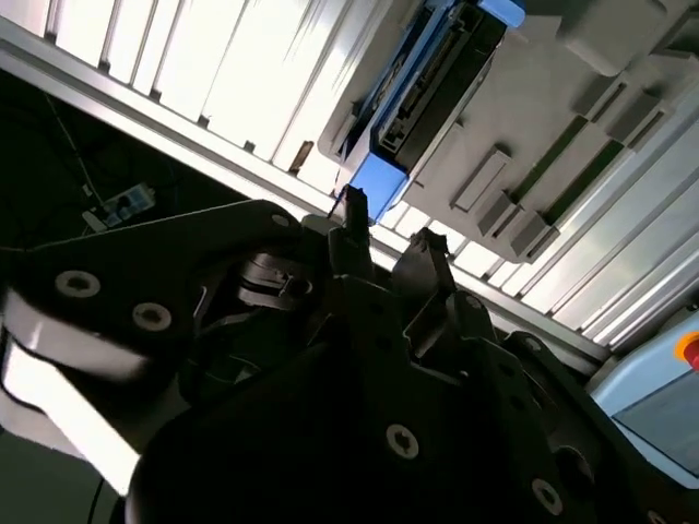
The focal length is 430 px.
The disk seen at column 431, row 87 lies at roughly 17.2 centimetres from the camera.
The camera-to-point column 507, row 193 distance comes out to 34.7 centimetres.
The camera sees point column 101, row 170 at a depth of 118.7 centimetres.
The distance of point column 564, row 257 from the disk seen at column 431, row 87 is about 27.2 centimetres.
